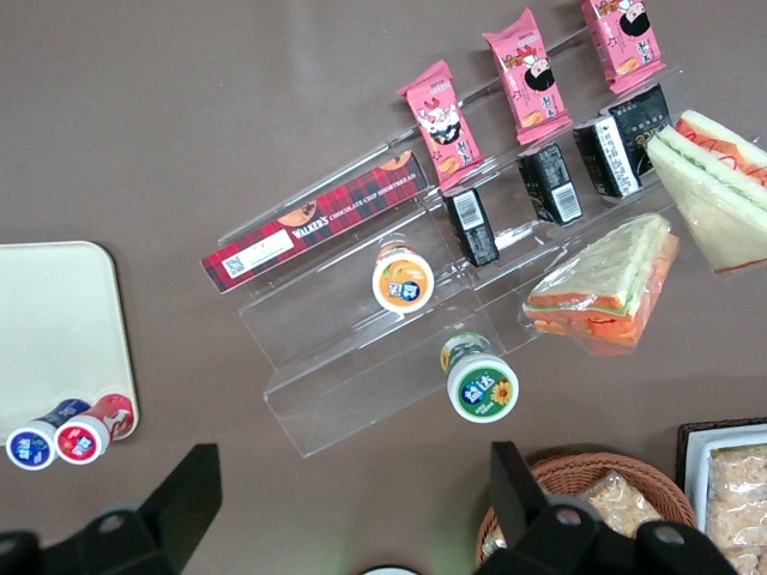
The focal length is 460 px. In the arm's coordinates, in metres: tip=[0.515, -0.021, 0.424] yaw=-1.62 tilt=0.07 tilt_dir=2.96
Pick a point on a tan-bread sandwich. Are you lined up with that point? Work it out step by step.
Tan-bread sandwich: pixel (605, 289)
Where the gripper would land: (381, 291)
Gap right in the image ≈ 0.166 m
Gap up in the image ≈ 0.013 m
Image right, in the arm's axes = (cos(yaw), sin(yaw)) = (cos(-1.62), sin(-1.62)) = (-0.049, -0.999)
Image up, in the arm's axes = (-sin(yaw), cos(yaw)) = (0.999, -0.049)
Move = gap right × image right + gap up × image up = 0.166 × (-0.049, -0.999) + 0.013 × (0.999, -0.049) = (0.005, -0.166) m
New position = tip + move = (0.515, -0.021) + (0.005, -0.166) = (0.520, -0.187) m
Distance to move = √(0.005² + (-0.166)²) = 0.166 m
Lined up (within 0.02 m)? 0.166 ≥ 0.02, so no
